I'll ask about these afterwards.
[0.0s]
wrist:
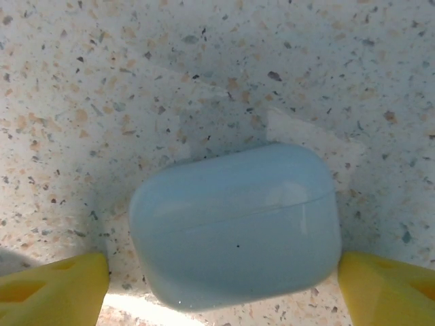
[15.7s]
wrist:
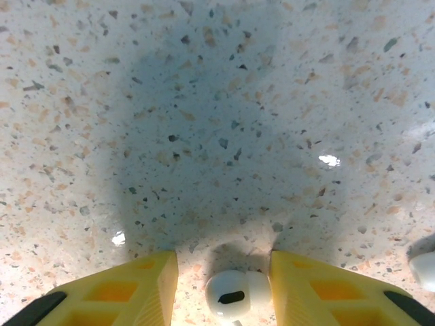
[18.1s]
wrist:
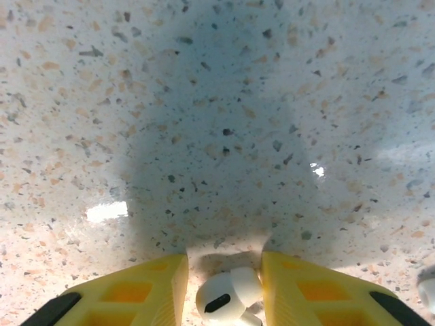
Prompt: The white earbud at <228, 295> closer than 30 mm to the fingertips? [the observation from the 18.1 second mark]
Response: yes

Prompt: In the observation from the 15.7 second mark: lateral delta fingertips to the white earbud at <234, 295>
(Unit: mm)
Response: It's 4 mm to the right.

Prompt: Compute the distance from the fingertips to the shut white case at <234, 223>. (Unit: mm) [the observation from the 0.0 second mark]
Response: Around 26 mm, I'd say.

